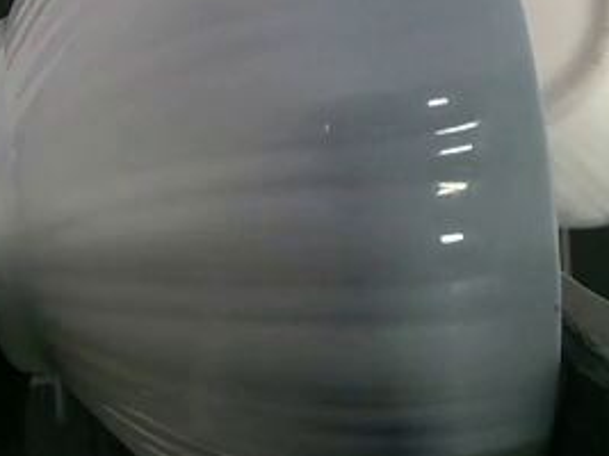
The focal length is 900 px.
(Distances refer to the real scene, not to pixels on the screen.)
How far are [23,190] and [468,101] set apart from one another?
0.05 metres

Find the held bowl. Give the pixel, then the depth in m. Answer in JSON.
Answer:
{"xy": [277, 149], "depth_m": 0.090}

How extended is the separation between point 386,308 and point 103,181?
0.111ft

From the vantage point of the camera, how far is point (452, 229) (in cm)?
8.9

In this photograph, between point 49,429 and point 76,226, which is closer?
point 76,226

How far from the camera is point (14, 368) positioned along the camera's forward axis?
5.12 inches

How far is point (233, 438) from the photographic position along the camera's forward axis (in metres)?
0.10

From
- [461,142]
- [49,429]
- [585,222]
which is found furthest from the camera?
[49,429]

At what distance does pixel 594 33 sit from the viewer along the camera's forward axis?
0.610 ft

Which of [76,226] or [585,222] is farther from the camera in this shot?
[585,222]

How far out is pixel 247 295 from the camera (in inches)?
3.69

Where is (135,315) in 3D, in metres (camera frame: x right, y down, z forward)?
(-0.019, 0.010, 0.100)

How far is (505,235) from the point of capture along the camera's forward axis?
0.09 metres

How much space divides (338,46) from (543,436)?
0.05 m

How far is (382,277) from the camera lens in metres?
0.09

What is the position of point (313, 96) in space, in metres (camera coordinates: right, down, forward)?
(0.001, -0.013, 0.089)

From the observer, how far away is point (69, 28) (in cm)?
10.1
